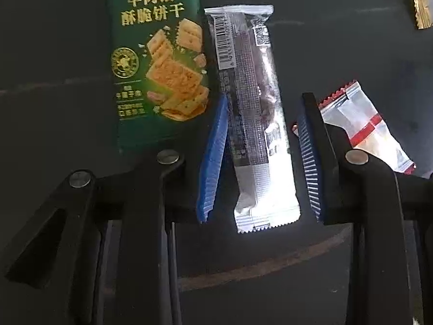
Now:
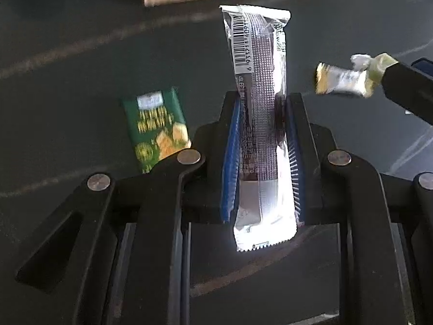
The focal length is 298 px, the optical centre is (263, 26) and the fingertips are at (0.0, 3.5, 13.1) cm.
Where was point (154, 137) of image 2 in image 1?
[146, 37]
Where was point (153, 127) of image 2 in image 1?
[147, 20]
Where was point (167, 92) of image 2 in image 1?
out of view
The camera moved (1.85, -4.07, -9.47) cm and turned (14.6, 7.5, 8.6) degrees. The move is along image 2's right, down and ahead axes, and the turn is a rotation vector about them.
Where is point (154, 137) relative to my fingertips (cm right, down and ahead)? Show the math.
Match in image 1: (146, 37)
Lens distortion: too large to triangulate
Estimated depth ~ 21.0 cm
Right of the camera ~ -8.4 cm
Down from the camera ~ 8.6 cm
From the fingertips = (right, down, depth) - fingertips = (-8.4, 8.6, 21.0) - (0.0, 3.5, 13.1) = (-8.4, 5.1, 7.9) cm
If I closed now, would that point be between the fingertips? no
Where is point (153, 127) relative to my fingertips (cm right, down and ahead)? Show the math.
Match in image 1: (147, 20)
Lens distortion: too large to triangulate
Estimated depth ~ 21.3 cm
Right of the camera ~ -8.6 cm
Down from the camera ~ 8.0 cm
From the fingertips = (right, down, depth) - fingertips = (-8.6, 8.0, 21.3) - (0.0, 3.5, 13.1) = (-8.6, 4.5, 8.2) cm
If I closed now, would that point be between the fingertips? no
